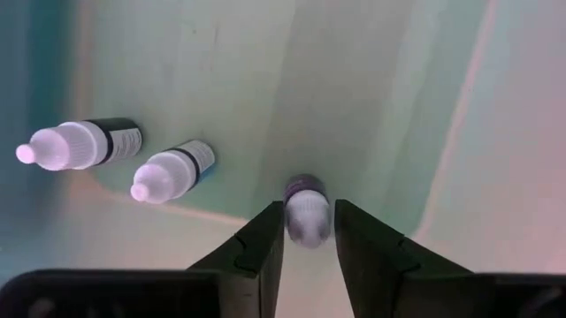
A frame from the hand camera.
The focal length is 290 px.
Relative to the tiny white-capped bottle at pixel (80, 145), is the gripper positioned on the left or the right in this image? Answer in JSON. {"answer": "right"}
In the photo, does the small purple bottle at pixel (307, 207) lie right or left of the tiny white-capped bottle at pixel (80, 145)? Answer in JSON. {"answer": "right"}
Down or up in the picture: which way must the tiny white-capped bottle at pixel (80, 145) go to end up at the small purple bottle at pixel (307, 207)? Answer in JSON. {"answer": "down"}
